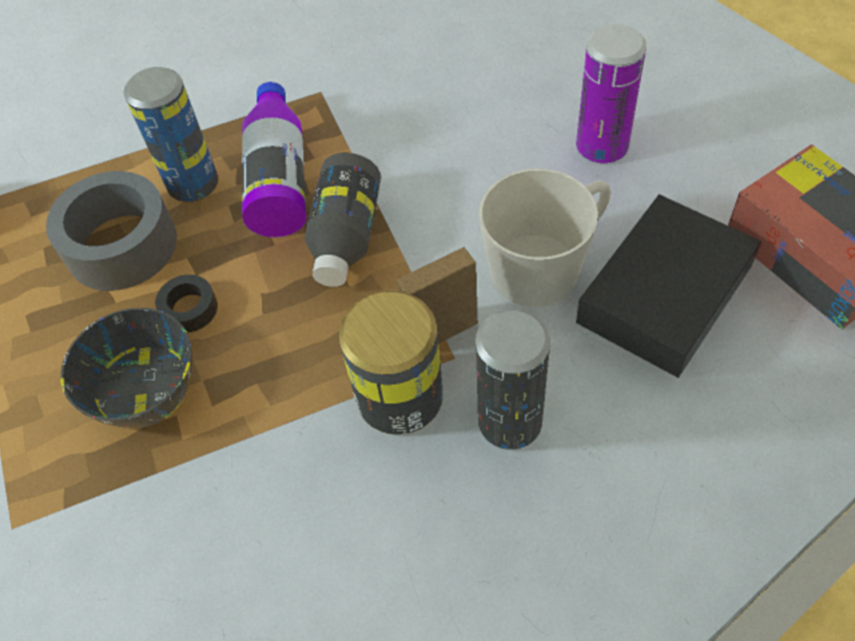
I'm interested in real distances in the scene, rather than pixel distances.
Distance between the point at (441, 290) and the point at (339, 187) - 16.3 cm
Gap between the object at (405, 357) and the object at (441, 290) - 0.6 cm
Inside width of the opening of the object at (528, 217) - 9.5 cm
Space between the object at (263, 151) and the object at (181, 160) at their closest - 3.1 cm
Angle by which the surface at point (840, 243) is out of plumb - 90 deg
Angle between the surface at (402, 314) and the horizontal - 0 deg
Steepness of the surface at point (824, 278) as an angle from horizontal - 90 deg
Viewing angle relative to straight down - 33 deg
